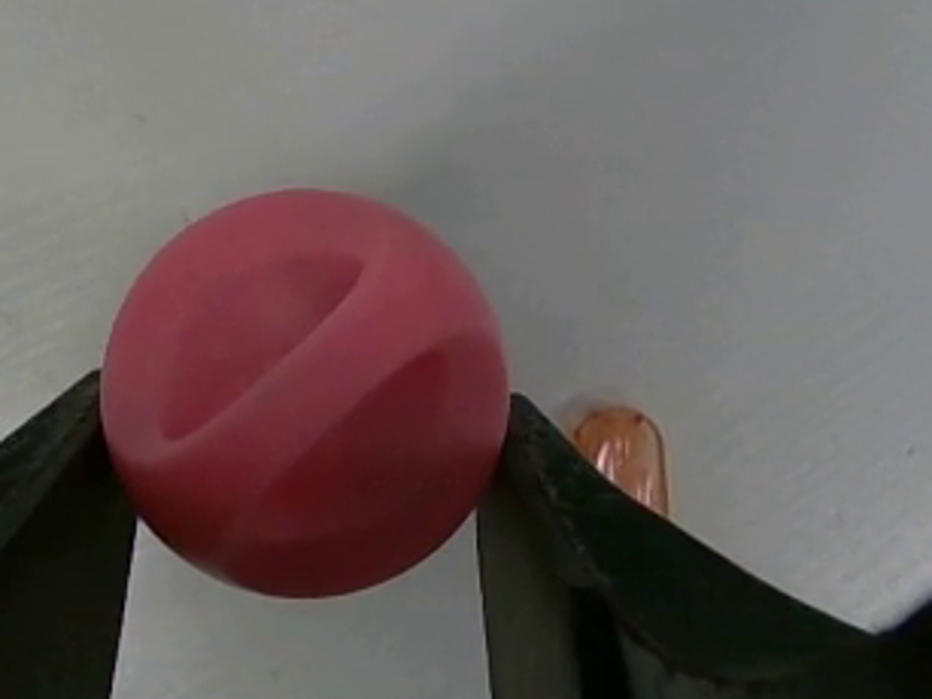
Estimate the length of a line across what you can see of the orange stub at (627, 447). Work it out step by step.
Real size ≈ 2.4 cm
Edge pixels: (591, 411), (666, 486)
Size in pixels = √((666 − 591)² + (486 − 411)²) = 106 px
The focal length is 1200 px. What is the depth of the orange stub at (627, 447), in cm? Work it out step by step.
Depth = focal length × real size ÷ size in pixels = 1200 × 2.4 ÷ 106 = 27.2 cm
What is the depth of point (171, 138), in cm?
26.7
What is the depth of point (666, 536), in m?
0.097
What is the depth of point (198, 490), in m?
0.123
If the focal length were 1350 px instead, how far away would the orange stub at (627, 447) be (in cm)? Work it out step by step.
Depth = focal length × real size ÷ size in pixels = 1350 × 2.4 ÷ 106 = 30.6 cm
